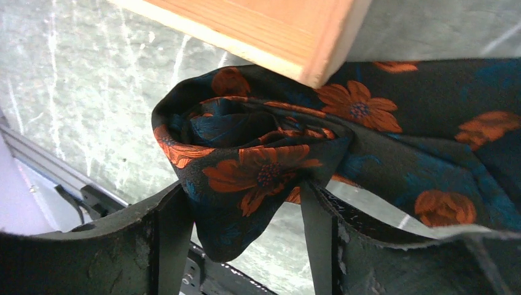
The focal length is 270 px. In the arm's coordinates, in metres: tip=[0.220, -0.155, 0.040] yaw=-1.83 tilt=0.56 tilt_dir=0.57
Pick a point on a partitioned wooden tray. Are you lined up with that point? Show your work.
Partitioned wooden tray: pixel (292, 35)
Where the gripper would land: (248, 180)
Error right in the image ~ 0.015 m
Error up in the image ~ 0.075 m
Image right, in the arm's axes = (cos(yaw), sin(yaw)) = (cos(-1.83), sin(-1.83)) = (-0.256, -0.967)
Image up, in the arm's axes = (-sin(yaw), cos(yaw)) = (0.967, -0.256)
Move = error right * image right + error up * image up = 0.015 * (-0.256, -0.967) + 0.075 * (0.967, -0.256) = (0.069, -0.034) m
New position = tip + move = (0.220, -0.155) + (0.069, -0.034) = (0.289, -0.189) m
Distance to move = sqrt(0.069**2 + (-0.034)**2) = 0.077 m
Lined up (within 0.02 m)? 0.077 >= 0.02, so no
